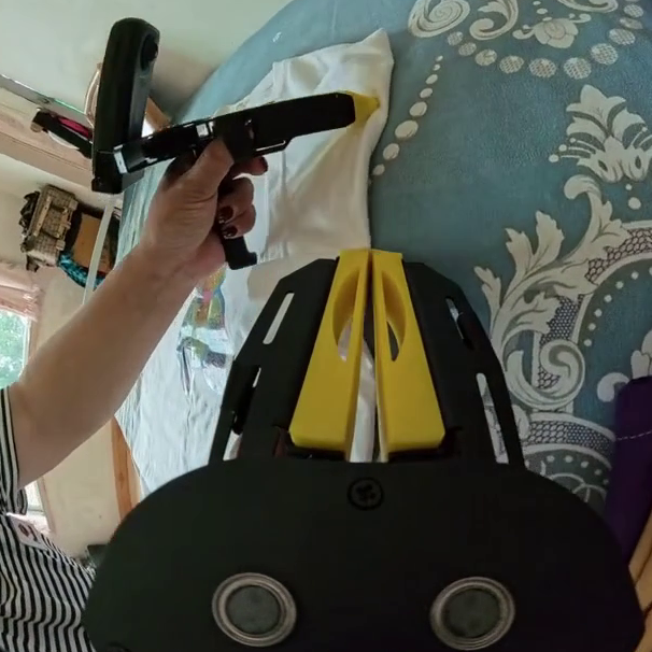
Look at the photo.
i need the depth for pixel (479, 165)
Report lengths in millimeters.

154 mm.

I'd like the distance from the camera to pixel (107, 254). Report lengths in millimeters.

2179 mm.

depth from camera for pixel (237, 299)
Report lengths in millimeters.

331 mm.

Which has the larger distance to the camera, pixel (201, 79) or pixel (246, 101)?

Pixel (201, 79).

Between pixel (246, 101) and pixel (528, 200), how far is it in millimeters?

493 mm.

